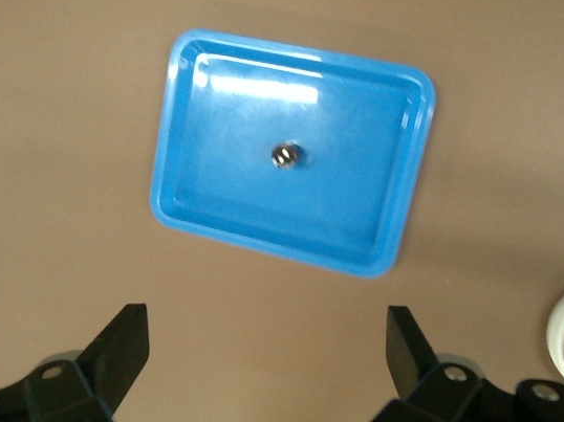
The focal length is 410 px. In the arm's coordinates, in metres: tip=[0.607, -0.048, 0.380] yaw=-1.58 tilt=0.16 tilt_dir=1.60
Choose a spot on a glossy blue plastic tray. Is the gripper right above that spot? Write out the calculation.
Glossy blue plastic tray: at (243, 96)
Where the gripper would land: (330, 194)
Error right in the picture ≈ -0.111 m
Error up in the picture ≈ 0.131 m
Picture right, in the arm's axes = (cos(yaw), sin(yaw)) = (cos(-1.58), sin(-1.58)) = (-0.009, -1.000)
Picture up, in the arm's axes = (-sin(yaw), cos(yaw)) = (1.000, -0.009)
Move = error right × picture right + error up × picture up = -0.111 × (-0.009, -1.000) + 0.131 × (1.000, -0.009) = (0.132, 0.110) m
Target = tip + move = (0.607, -0.048) + (0.132, 0.110) = (0.739, 0.062) m
Distance to move = √(0.132² + 0.110²) = 0.172 m
Lined up (within 0.02 m)? 0.172 ≥ 0.02, so no
